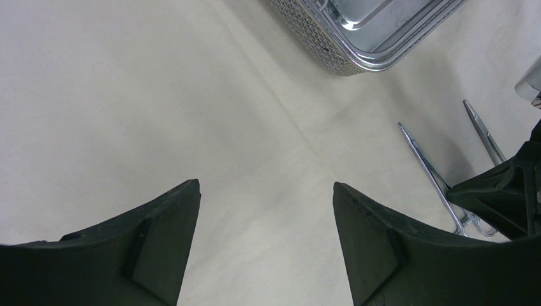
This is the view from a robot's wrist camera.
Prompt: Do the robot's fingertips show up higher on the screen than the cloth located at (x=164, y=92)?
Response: No.

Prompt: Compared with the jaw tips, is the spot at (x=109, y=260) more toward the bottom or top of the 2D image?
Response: The spot at (x=109, y=260) is nearer the bottom of the 2D image than the jaw tips.

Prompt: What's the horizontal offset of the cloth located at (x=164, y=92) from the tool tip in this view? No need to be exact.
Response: It comes to 4 inches to the left.

